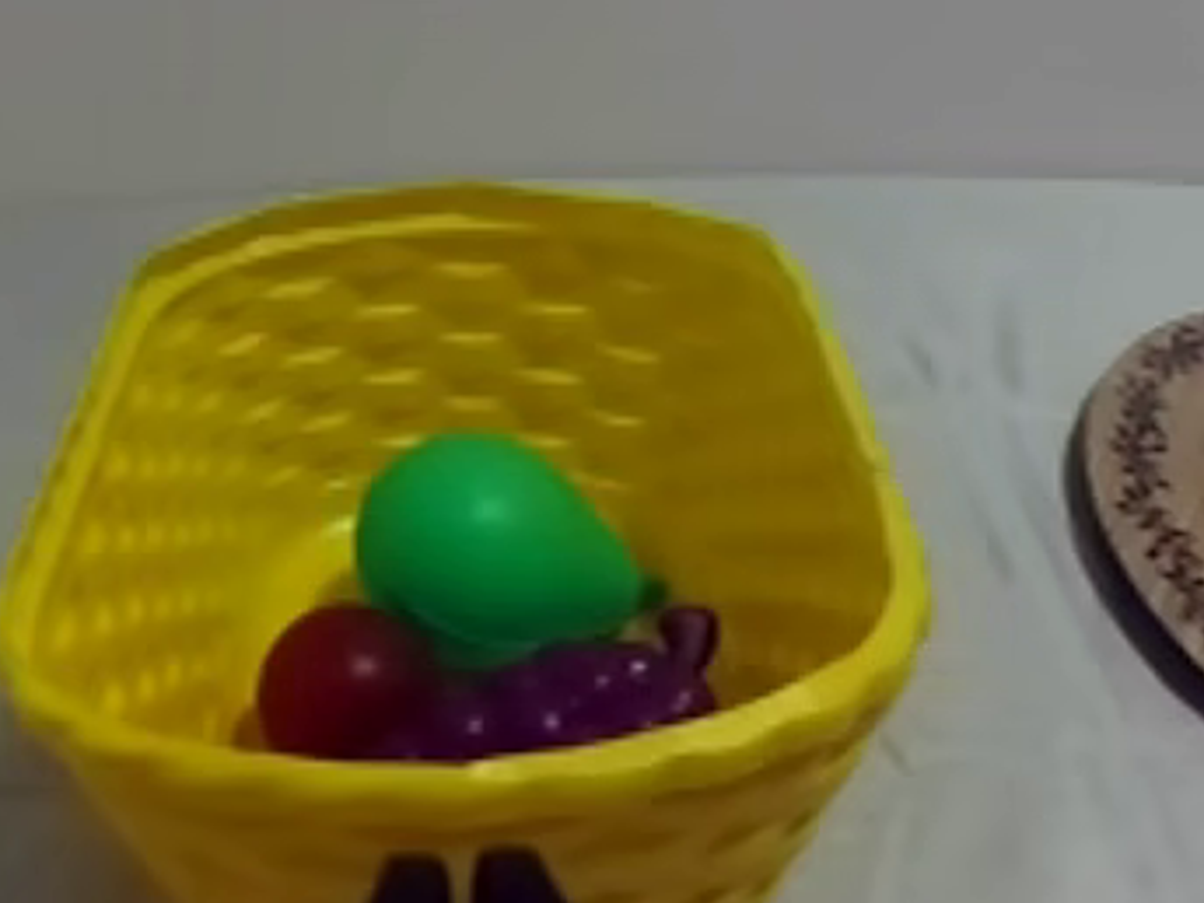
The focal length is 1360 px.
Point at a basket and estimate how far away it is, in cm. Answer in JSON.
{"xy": [796, 407], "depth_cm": 32.5}
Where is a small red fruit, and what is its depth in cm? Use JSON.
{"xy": [337, 677], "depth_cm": 32.2}
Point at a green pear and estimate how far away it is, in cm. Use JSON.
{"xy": [488, 540], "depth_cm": 32.9}
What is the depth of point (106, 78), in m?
0.618
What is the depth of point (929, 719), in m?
0.352
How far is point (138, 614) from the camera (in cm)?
32.6
